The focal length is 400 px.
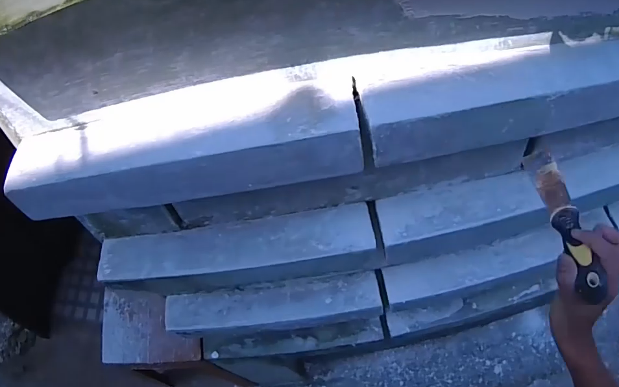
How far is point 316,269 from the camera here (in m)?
0.65

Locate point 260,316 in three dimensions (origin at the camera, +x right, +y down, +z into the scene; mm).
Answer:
(-116, 278, 871)

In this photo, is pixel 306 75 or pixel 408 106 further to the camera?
pixel 306 75

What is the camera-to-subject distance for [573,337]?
0.33 metres

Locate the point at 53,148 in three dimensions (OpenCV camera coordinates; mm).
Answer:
(-363, -44, 476)

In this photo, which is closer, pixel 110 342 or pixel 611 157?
pixel 611 157

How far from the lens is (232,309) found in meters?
0.90

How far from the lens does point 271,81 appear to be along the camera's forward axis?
49.1cm

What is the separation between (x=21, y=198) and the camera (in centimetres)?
47.1

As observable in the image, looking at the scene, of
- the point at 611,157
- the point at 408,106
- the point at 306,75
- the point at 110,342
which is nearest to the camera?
the point at 408,106

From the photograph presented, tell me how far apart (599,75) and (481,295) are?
852mm

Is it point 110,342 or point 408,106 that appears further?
point 110,342

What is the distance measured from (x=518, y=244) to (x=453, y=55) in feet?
2.00

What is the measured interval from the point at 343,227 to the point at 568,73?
1.376ft

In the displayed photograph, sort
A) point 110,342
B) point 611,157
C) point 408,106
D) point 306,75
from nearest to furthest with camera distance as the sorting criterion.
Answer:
point 408,106
point 306,75
point 611,157
point 110,342

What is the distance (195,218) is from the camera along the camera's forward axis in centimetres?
68.6

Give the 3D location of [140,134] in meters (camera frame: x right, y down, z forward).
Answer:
(-0.213, -0.065, 0.464)

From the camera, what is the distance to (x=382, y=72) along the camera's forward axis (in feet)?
1.46

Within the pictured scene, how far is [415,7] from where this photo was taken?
0.38 m

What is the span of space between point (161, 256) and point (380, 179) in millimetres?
411

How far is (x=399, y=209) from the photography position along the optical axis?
2.177ft

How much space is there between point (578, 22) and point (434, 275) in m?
0.62

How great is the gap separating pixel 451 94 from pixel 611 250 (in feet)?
0.79
